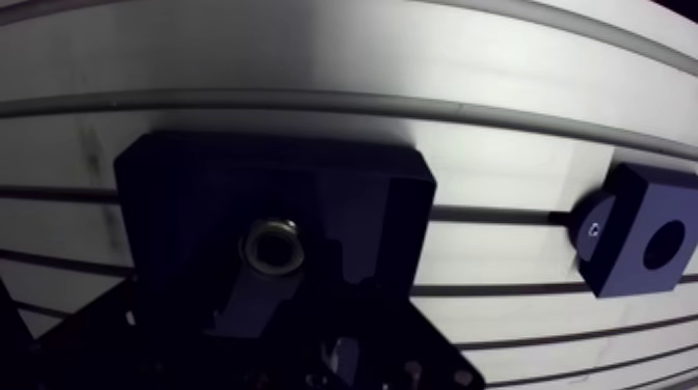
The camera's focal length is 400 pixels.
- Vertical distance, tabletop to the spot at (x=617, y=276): 25 mm
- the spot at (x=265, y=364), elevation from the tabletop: 104 mm
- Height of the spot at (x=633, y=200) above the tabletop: 20 mm
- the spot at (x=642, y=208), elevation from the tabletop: 25 mm
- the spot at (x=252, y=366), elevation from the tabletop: 105 mm
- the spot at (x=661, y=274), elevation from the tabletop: 25 mm
